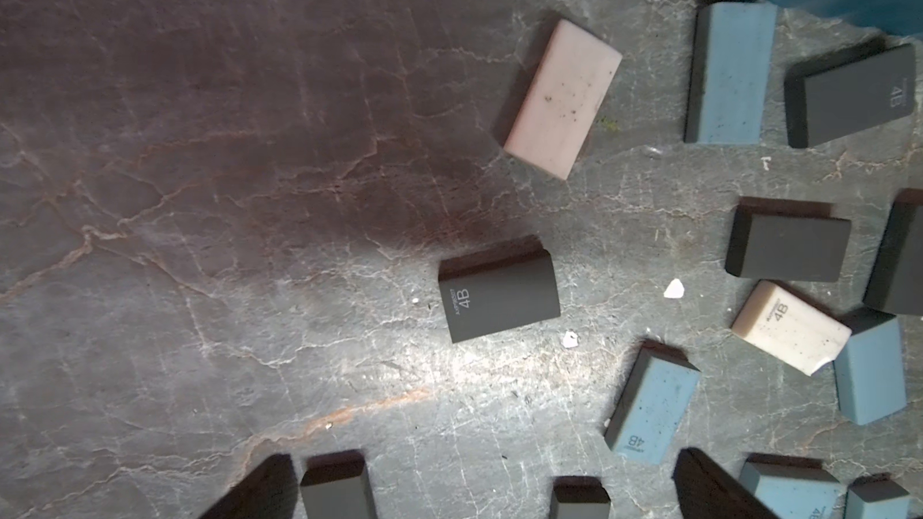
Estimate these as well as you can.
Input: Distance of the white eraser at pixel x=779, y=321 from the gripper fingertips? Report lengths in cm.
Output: Roughly 14.2 cm.
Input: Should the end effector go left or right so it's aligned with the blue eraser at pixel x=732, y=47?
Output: Going by the photo, right.
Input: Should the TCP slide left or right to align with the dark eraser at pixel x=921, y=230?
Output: That's right.
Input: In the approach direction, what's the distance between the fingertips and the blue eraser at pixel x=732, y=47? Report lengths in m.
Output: 0.090 m in the pointing direction.
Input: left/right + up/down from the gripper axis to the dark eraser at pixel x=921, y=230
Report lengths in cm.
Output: Move the gripper 18.1 cm right and 2.3 cm up.
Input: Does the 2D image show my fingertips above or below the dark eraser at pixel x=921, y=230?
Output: In the 2D image, the fingertips are below the dark eraser at pixel x=921, y=230.
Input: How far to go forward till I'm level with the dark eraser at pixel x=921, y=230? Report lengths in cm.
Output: About 8.4 cm, forward only.
